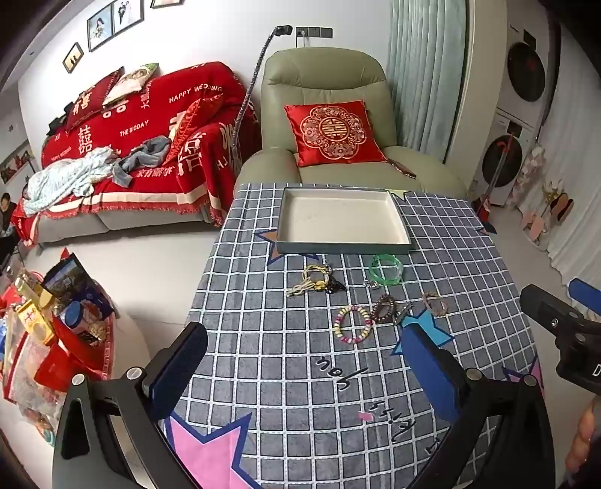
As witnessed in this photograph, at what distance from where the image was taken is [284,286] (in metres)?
0.437

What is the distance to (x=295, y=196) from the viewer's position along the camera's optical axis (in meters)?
0.616

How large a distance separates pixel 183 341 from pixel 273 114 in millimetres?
1257

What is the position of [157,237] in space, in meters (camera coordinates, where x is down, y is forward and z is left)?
(-0.130, 1.301, 0.958)

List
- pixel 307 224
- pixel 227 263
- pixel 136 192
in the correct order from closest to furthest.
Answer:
pixel 227 263
pixel 307 224
pixel 136 192

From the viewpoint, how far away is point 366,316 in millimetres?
388

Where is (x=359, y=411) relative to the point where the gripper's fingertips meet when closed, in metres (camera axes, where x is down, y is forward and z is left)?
(0.196, 0.154, -0.085)

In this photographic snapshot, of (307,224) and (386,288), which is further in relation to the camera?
(307,224)

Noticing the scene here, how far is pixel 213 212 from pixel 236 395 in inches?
35.85

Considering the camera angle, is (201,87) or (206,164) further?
(201,87)

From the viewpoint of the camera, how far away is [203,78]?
107.8 centimetres

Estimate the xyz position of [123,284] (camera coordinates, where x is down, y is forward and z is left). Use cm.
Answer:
(16.1, 106.7, 106.9)

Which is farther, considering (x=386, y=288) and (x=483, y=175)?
(x=483, y=175)

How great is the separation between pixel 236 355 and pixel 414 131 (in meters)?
1.392

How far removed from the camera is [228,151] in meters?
0.948

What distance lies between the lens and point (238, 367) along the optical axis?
33.4 cm

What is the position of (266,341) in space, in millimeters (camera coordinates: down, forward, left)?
(140, 364, 60)

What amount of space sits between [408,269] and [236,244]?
384 millimetres

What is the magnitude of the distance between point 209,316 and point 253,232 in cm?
22.6

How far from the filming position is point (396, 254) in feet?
1.583

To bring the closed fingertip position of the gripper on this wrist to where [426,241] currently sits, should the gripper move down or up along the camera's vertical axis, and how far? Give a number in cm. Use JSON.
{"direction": "up", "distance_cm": 7.3}

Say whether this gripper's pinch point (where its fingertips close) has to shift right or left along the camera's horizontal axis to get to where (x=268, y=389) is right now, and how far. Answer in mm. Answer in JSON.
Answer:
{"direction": "left", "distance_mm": 53}

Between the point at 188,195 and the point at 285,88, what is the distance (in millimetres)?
757

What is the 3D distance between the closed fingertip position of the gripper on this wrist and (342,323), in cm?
27.4

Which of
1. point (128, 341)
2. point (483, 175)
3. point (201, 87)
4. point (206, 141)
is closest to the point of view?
point (128, 341)

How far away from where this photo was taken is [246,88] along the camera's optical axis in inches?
52.92

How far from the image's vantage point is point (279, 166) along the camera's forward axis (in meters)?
0.881
